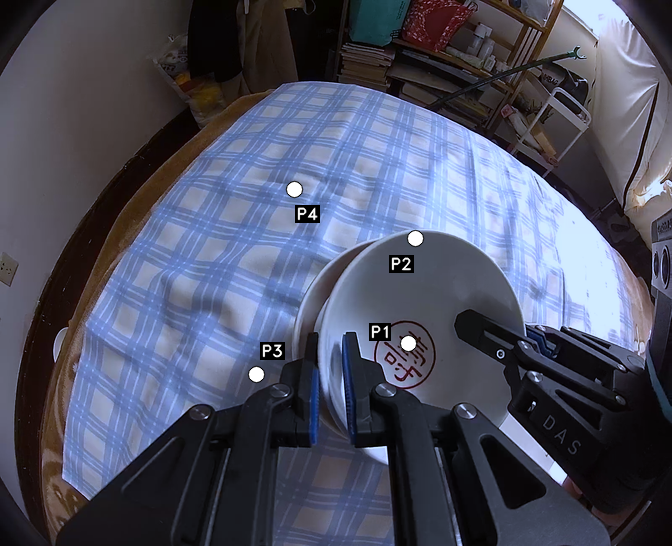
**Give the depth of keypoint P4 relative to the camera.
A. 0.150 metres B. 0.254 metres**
B

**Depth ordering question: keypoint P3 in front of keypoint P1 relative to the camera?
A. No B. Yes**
A

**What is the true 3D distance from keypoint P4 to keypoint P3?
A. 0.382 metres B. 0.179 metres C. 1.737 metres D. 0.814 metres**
B

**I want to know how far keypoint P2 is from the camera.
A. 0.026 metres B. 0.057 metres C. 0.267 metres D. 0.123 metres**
D

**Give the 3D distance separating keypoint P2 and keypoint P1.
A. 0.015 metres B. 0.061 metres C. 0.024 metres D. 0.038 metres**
B

